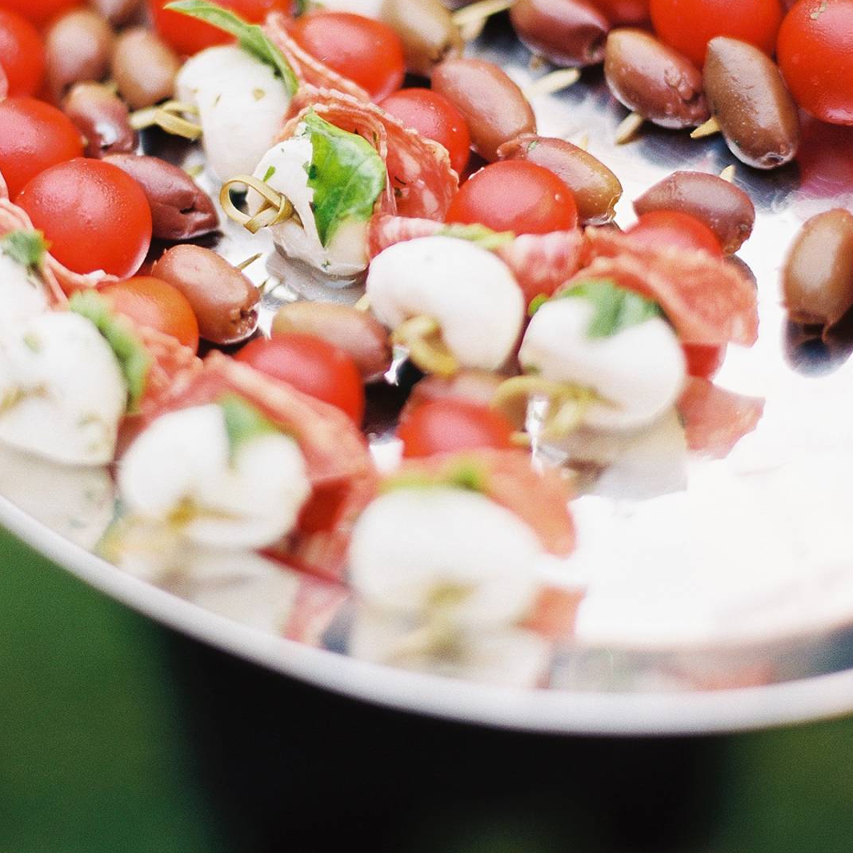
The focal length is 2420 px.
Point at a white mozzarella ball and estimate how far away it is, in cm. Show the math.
Position in the image: (446, 556)
Endpoints: (352, 539), (539, 574)
Size in the image = √((539 − 352)² + (574 − 539)²) = 190 px
Real size ≈ 2.8 cm
Depth = focal length × real size ÷ size in the image = 2420 × 2.8 ÷ 190 = 35.7 cm
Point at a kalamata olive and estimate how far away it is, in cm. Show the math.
Position in the image: (750, 104)
Endpoints: (719, 39), (778, 163)
Size in the image = √((778 − 719)² + (163 − 39)²) = 137 px
Real size ≈ 2.3 cm
Depth = focal length × real size ÷ size in the image = 2420 × 2.3 ÷ 137 = 40.6 cm
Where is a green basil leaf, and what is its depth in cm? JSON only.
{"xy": [240, 34], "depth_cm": 41.4}
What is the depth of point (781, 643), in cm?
35.0
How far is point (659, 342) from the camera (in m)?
0.37
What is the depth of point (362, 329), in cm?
38.3
